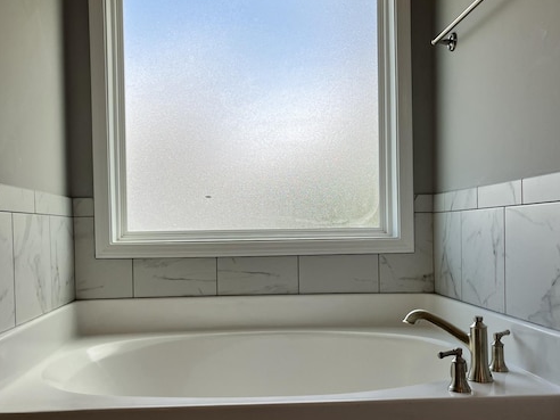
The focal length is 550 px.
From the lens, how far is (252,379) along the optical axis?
6.91ft

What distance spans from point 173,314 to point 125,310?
0.19 metres

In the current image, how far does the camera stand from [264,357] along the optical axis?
2.11 meters

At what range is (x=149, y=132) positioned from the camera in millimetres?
2308

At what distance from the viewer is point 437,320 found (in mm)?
1515

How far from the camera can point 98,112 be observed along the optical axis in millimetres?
2186

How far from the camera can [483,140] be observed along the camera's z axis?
1.85m

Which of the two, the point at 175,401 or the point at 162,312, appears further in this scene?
the point at 162,312

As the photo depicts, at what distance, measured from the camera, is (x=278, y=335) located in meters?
2.11

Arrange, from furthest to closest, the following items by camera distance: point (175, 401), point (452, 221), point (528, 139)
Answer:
point (452, 221)
point (528, 139)
point (175, 401)

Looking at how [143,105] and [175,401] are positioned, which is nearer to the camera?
[175,401]

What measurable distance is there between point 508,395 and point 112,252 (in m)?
1.52

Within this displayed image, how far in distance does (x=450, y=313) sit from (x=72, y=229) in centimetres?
151

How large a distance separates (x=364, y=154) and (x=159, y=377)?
1243mm

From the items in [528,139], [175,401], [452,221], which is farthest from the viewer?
[452,221]

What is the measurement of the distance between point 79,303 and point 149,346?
359 millimetres

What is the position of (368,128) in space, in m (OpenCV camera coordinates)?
(0.38, -0.35, 2.39)

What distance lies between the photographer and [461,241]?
6.57 feet

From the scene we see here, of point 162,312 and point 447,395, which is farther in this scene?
point 162,312

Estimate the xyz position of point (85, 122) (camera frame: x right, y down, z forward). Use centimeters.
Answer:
(-78, -35, 219)

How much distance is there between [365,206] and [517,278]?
0.87 metres

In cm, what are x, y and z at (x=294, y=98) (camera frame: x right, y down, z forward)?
(6, -48, 237)

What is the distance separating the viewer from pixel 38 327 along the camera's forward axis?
1680 mm
